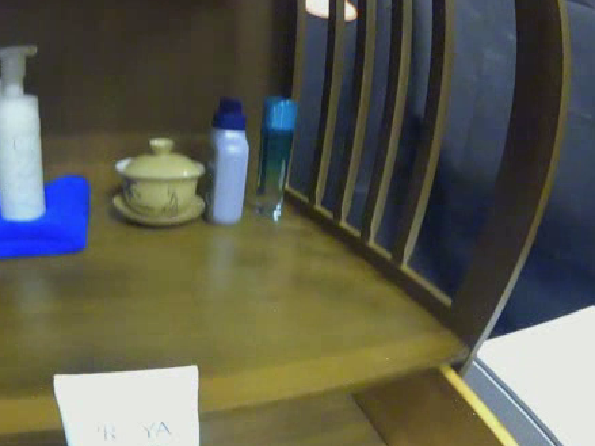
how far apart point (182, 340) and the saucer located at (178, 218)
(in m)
~0.174 m
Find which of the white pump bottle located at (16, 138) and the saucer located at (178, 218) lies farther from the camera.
The saucer is further away.
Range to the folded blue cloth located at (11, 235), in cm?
About 29.5 cm from the camera.
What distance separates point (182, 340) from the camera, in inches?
Roughly 9.5 in from the viewpoint.
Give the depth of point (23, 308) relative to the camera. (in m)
Maybe 0.233 m.
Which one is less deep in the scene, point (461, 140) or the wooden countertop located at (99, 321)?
Looks like the wooden countertop located at (99, 321).
